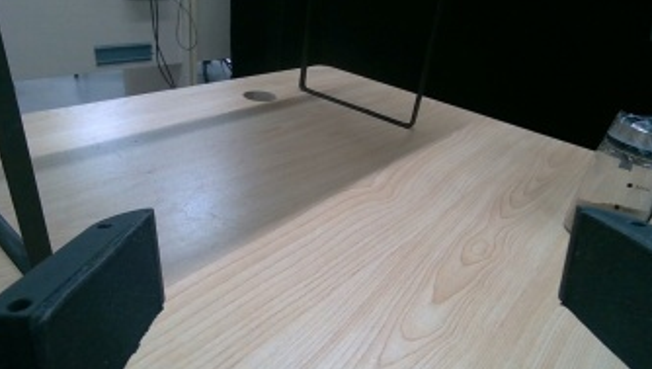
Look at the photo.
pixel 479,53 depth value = 118 centimeters
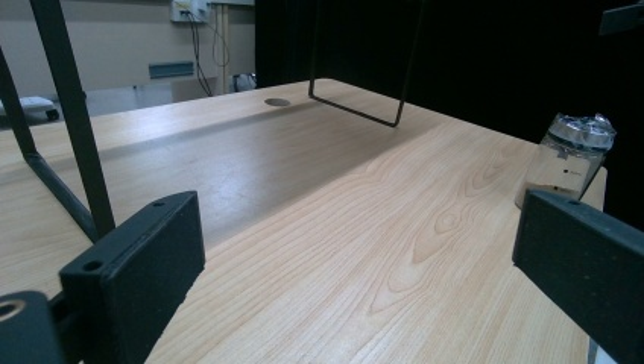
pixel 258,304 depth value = 27 centimeters
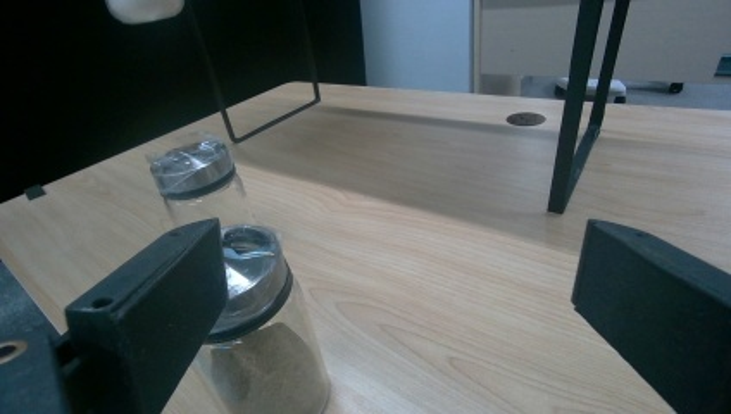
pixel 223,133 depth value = 75 centimeters
